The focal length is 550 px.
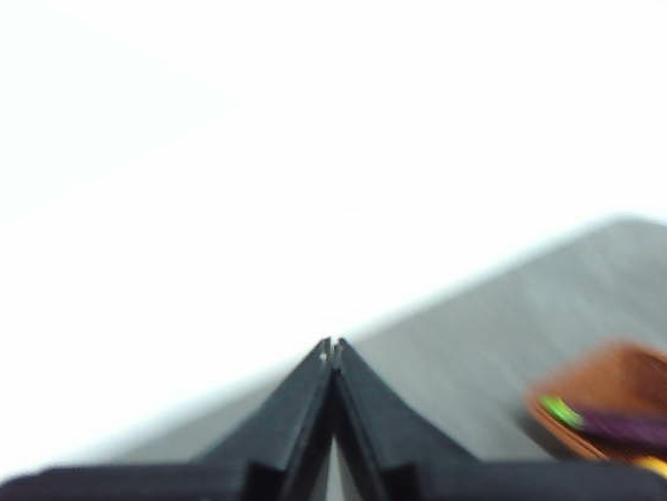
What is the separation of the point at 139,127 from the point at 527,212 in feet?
2.400

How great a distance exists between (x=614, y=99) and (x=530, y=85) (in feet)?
0.702

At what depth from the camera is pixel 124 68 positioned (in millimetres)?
668

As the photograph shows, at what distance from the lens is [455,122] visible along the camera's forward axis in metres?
0.918

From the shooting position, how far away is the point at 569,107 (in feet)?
3.314

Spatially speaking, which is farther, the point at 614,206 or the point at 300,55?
the point at 614,206

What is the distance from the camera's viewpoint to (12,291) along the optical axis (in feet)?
2.337

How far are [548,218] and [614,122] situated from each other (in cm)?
21.8

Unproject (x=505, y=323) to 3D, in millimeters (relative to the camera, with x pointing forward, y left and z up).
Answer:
(899, -280, -119)

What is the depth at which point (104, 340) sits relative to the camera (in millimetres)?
794

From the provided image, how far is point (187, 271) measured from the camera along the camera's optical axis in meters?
0.810

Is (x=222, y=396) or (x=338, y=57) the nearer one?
(x=338, y=57)

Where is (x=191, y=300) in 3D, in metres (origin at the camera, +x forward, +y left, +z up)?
(0.833, 0.214, -0.076)

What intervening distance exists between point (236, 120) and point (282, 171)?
104 millimetres

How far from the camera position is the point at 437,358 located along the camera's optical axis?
0.854 m

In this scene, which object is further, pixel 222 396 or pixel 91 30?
pixel 222 396

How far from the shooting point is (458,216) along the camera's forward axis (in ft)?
3.291

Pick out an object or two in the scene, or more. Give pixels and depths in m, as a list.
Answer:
- basket [626,395]: 0.714 m
